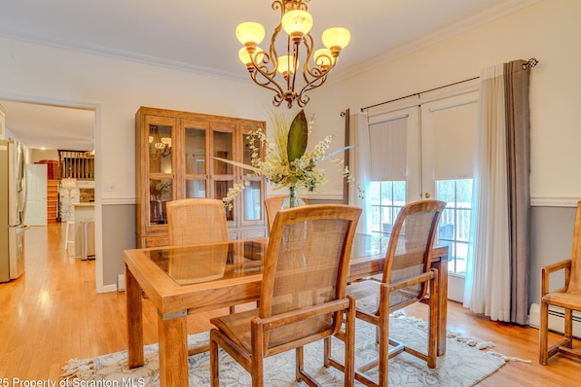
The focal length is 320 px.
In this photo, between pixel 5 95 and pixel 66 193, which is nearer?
pixel 5 95

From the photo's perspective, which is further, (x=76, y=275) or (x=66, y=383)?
(x=76, y=275)

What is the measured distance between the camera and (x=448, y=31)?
3.09 metres

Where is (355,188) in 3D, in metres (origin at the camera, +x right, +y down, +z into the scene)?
(0.78, -0.06, 3.87)

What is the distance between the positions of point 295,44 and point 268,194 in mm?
2709

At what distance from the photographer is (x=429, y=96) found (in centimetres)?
326

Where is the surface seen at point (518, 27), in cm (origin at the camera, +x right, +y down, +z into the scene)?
(187, -136, 268)

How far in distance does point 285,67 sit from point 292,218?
4.97ft

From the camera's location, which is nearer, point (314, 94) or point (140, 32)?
point (140, 32)

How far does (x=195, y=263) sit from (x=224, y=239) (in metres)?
0.78

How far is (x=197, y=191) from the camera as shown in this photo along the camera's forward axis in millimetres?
3622

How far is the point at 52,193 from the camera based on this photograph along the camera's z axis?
34.6 feet

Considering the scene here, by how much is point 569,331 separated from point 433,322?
3.59 ft

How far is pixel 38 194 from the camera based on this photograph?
10.0 meters

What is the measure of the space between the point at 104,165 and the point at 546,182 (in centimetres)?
412

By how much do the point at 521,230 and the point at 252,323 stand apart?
2.39 meters

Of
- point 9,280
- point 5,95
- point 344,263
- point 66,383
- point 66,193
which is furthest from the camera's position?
point 66,193

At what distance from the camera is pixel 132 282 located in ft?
6.48

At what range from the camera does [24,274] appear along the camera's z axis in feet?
14.0

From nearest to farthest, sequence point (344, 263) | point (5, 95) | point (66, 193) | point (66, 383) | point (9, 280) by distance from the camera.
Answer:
1. point (344, 263)
2. point (66, 383)
3. point (5, 95)
4. point (9, 280)
5. point (66, 193)

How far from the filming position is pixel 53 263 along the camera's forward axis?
197 inches

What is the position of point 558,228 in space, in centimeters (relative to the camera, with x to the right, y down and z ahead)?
(205, 27, 250)

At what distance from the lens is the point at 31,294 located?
343 cm
